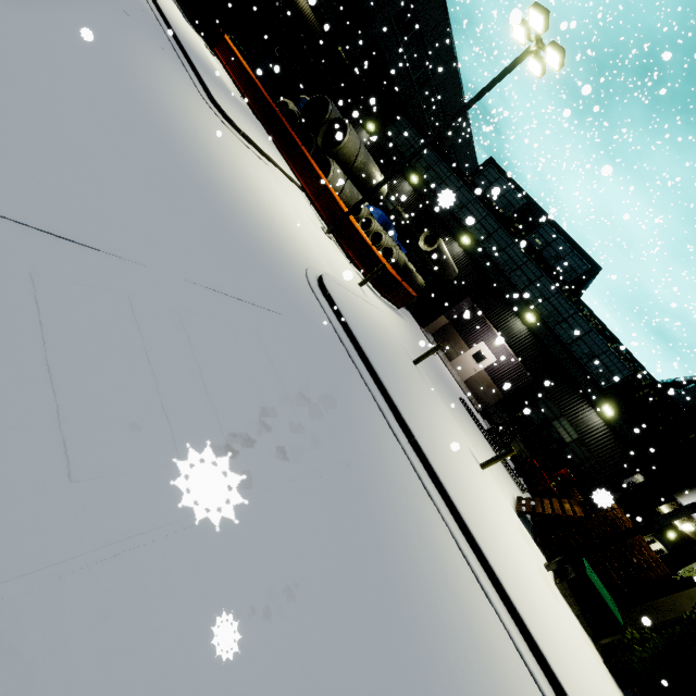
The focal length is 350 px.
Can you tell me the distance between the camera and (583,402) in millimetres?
17891

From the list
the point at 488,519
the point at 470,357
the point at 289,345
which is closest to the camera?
the point at 289,345

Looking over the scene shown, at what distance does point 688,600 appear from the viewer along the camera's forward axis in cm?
885

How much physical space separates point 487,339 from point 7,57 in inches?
883

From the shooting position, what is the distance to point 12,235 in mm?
3016

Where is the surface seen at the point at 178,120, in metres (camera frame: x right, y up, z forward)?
(-4.18, 5.64, 8.61)

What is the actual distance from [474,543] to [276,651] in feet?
17.7

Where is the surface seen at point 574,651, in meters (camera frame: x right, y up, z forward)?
(4.97, -6.67, 7.63)

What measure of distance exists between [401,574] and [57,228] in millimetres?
5633

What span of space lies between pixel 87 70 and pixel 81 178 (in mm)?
3773

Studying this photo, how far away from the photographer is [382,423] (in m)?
7.33

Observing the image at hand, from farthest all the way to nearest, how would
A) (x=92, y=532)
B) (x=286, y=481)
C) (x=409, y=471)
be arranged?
1. (x=409, y=471)
2. (x=286, y=481)
3. (x=92, y=532)

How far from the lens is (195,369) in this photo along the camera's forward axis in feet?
12.5

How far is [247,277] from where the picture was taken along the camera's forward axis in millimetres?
6301

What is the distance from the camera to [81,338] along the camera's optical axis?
2945mm

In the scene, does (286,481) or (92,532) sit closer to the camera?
(92,532)

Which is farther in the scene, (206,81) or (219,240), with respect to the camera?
(206,81)

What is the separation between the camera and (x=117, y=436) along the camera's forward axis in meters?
2.69

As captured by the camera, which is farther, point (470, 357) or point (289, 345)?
point (470, 357)

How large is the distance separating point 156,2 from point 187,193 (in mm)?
15801

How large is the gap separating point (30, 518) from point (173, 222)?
4515 mm

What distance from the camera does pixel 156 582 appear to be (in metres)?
2.31

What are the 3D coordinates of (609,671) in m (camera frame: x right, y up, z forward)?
(6.66, -8.24, 8.86)
